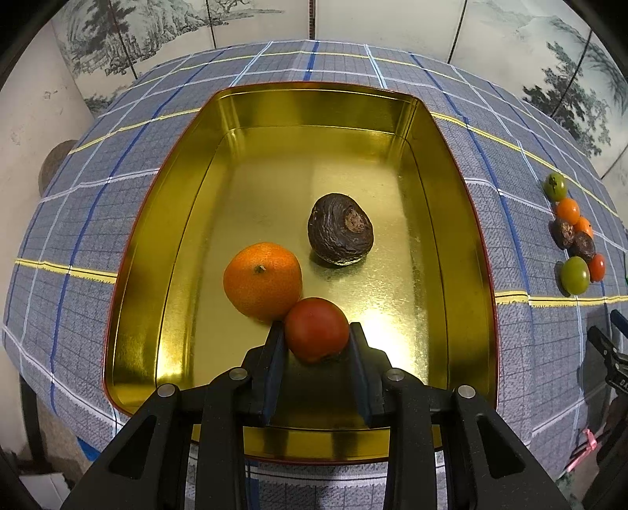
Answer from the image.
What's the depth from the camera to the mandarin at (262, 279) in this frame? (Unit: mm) It's roughly 108 millimetres from the lens.
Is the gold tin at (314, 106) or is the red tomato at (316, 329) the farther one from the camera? The gold tin, it's more distant.
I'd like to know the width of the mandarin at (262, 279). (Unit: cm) Just about 3.8 centimetres.
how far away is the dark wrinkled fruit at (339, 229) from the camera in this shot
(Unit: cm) It's 12.3 centimetres away.
